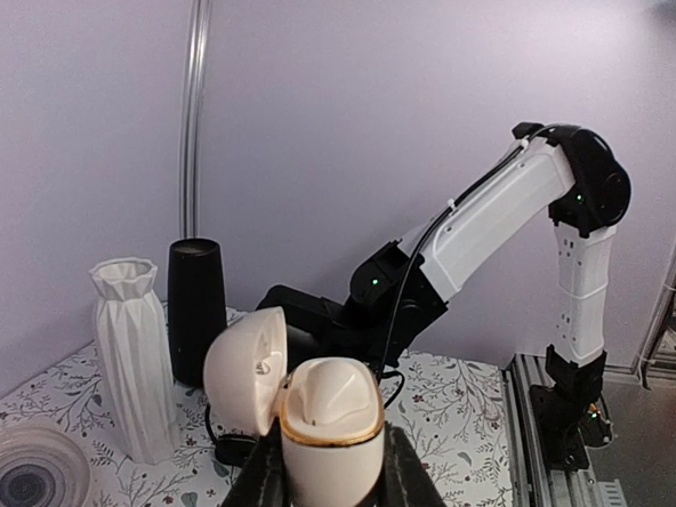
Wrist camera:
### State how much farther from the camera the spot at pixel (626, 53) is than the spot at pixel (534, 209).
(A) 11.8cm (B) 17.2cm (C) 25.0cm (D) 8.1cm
(B)

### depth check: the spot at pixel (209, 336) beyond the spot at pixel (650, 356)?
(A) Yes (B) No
(B)

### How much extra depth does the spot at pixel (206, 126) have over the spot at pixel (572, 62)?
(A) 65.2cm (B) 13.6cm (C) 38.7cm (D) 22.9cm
(D)

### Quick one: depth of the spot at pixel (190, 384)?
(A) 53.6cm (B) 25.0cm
(A)

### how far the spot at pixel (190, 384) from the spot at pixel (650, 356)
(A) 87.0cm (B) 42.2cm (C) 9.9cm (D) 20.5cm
(A)

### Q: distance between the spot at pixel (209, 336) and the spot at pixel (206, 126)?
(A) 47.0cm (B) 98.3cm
(A)

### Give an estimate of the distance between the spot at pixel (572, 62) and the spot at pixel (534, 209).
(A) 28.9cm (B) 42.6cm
(B)

